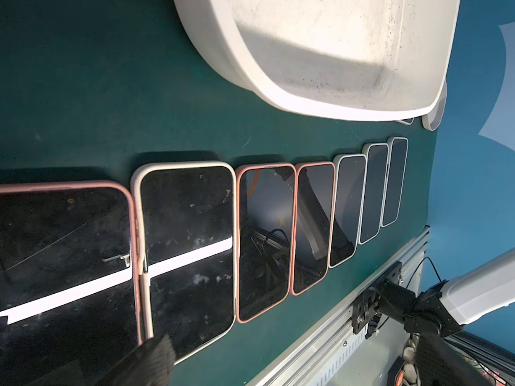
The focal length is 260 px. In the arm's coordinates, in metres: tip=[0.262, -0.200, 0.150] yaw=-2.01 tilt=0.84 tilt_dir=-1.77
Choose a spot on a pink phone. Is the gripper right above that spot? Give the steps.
Pink phone: pixel (39, 246)
Spot straight below the gripper: (159, 228)
Gap right in the picture ~ -0.060 m
Gap up in the picture ~ 0.010 m (as if seen from straight overhead; perspective puts the point's pixel below the landing spot)
Picture right, in the arm's axes = (cos(yaw), sin(yaw)) = (cos(-2.01), sin(-2.01)) = (-0.425, -0.905)
Picture up, in the arm's axes = (-sin(yaw), cos(yaw)) = (0.905, -0.425)
Move = gap right * picture right + gap up * picture up = -0.060 * (-0.425, -0.905) + 0.010 * (0.905, -0.425) = (0.035, 0.050) m
Target = tip + move = (0.262, -0.200) + (0.035, 0.050) = (0.297, -0.150) m
Distance to move = sqrt(0.035**2 + 0.050**2) = 0.061 m
Lined up (within 0.02 m)? 0.061 >= 0.02, so no
